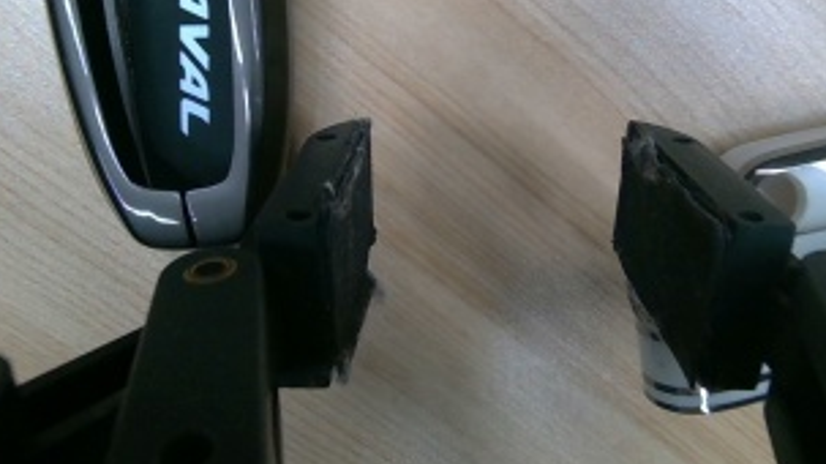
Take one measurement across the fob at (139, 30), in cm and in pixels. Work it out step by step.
Physical size ≈ 3.9 cm
Edge pixels: (56, 39), (284, 17)
Apparent size = √((284 − 56)² + (39 − 17)²) = 229 px
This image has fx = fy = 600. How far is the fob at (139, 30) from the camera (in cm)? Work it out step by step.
Depth = focal length × physical size / apparent size = 600 × 3.9 / 229 = 10.2 cm
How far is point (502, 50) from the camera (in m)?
0.120
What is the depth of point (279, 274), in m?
0.071
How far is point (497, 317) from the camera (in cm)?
13.0
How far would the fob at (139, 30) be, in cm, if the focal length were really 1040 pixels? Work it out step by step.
Depth = focal length × physical size / apparent size = 1040 × 3.9 / 229 = 17.7 cm
